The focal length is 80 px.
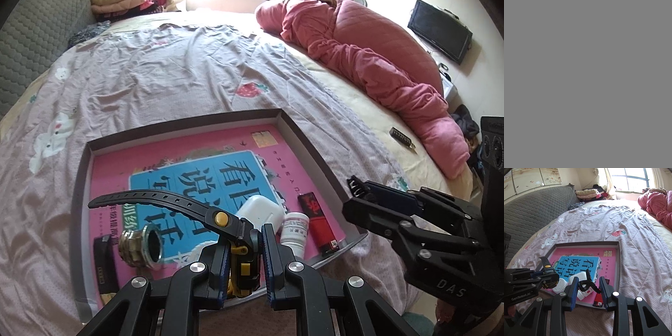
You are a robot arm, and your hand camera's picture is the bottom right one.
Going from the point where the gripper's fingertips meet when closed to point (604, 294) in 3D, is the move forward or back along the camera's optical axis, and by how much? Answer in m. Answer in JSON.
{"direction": "back", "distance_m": 0.047}

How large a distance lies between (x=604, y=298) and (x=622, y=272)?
157 mm

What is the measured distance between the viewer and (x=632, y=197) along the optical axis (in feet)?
6.068

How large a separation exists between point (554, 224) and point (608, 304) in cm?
75.9

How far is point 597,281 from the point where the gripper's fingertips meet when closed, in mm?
92

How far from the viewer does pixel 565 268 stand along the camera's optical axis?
0.275 metres

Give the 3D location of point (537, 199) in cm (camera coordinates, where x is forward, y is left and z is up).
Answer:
(72.0, 65.9, 70.3)

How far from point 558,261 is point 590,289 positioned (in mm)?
198

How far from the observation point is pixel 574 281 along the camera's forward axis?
0.337 feet

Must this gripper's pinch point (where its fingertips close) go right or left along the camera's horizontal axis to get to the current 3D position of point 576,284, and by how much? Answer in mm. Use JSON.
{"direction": "left", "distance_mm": 19}

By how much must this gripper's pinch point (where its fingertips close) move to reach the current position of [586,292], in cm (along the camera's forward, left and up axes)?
(4.3, 0.7, -4.7)

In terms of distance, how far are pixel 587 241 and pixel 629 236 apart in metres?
0.204

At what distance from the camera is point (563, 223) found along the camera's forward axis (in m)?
0.641

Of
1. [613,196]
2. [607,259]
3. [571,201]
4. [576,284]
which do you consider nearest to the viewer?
[576,284]

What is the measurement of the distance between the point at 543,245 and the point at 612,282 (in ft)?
1.504

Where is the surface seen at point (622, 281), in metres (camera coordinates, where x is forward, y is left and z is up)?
(0.190, -0.095, -0.079)

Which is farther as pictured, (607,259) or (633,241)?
(633,241)

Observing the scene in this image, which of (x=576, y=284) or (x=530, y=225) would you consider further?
(x=530, y=225)

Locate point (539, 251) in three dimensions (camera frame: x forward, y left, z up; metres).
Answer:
(0.419, 0.297, 0.011)

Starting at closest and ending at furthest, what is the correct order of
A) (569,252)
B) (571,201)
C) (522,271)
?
(522,271) < (569,252) < (571,201)

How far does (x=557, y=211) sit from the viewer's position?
1.058 meters

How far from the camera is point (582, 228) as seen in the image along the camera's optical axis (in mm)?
492

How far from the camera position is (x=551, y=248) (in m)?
0.355

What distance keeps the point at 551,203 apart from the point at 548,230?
0.676 meters

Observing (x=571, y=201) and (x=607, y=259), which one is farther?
(x=571, y=201)

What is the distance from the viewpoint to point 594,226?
475mm

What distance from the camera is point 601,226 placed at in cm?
45.7
